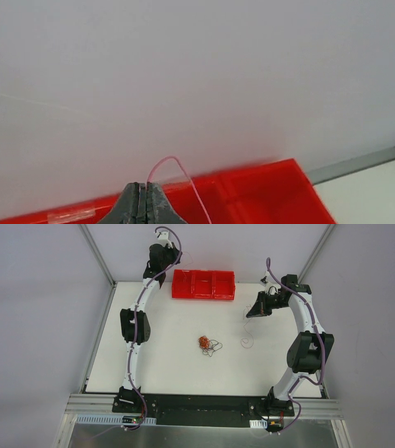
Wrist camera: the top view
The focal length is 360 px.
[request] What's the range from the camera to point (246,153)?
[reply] 0.417 metres, roughly.
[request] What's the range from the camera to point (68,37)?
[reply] 0.188 metres, roughly.
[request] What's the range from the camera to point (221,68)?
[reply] 0.274 metres, roughly.
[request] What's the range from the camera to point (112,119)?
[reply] 0.258 metres, roughly.
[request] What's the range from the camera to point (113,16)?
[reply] 0.193 metres, roughly.
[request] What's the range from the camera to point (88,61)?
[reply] 0.207 metres, roughly.
